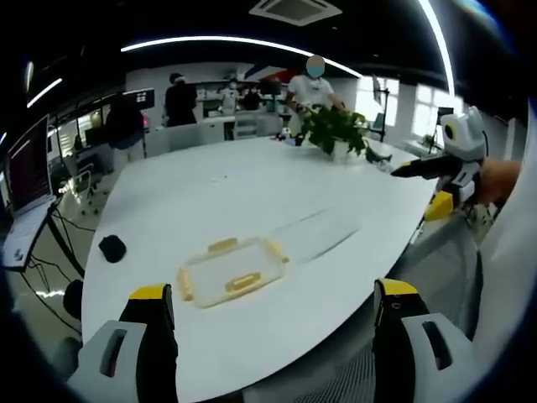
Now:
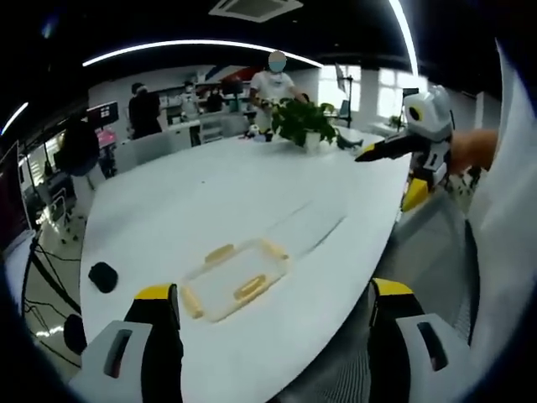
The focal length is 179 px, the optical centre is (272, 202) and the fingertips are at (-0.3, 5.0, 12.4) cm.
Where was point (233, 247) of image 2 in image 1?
[237, 241]
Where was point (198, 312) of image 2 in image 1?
[189, 296]
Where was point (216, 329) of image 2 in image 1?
[206, 315]
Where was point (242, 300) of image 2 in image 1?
[234, 293]
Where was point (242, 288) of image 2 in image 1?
[234, 281]
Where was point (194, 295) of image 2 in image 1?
[189, 280]
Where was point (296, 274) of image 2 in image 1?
[295, 278]
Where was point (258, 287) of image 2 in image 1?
[251, 284]
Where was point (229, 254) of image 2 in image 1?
[232, 247]
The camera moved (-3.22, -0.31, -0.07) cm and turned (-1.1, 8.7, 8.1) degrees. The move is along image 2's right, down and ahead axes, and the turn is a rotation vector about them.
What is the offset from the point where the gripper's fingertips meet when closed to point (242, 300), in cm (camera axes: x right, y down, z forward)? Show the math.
Match in image 1: (234, 293)
Lens distortion: large, but it has little effect on this depth
With the camera's turn undone = (234, 293) rotated by (1.1, -8.7, -8.1) degrees = (219, 299)
Shift in x = 219 − 242 = -23 px
Pixels from centre = 219 − 272 = -53 px
Depth = (focal length × move right − pixels from centre × move ahead) / shift = (179 × (-3.22) − (-53) × (-0.07)) / (-23) = (-576.38 − 3.71) / (-23) = -580.09 / (-23) = 25.2 cm
Right of the camera ≈ -4.8 cm
Down from the camera ≈ 15.6 cm
Offset = (right, down, depth) − fingertips = (-4.8, 15.6, 25.2) − (-0.3, 5.0, 12.4) = (-4.5, 10.6, 12.8) cm
If I closed now, would that point be between the fingertips? no
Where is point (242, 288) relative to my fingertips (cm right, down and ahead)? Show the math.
Match in image 1: (234, 281)
Lens distortion: small
With the camera's turn undone = (234, 281) rotated by (1.1, -8.7, -8.1) degrees = (217, 287)
Shift in x = 217 − 242 = -25 px
Pixels from centre = 217 − 272 = -55 px
Depth = (focal length × move right − pixels from centre × move ahead) / shift = (179 × (-3.22) − (-55) × (-0.07)) / (-25) = (-576.38 − 3.85) / (-25) = -580.23 / (-25) = 23.2 cm
Right of the camera ≈ -4.4 cm
Down from the camera ≈ 12.3 cm
Offset = (right, down, depth) − fingertips = (-4.4, 12.3, 23.2) − (-0.3, 5.0, 12.4) = (-4.1, 7.3, 10.8) cm
If I closed now, would that point be between the fingertips? no
